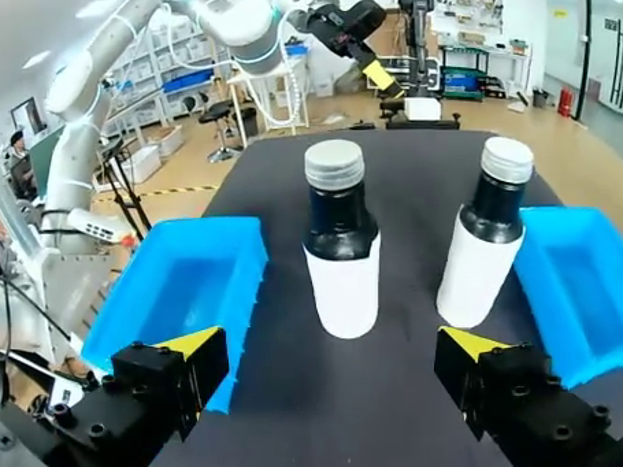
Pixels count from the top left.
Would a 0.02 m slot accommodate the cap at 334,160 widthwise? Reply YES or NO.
NO

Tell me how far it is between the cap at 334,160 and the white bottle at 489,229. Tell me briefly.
About 0.131 m apart.

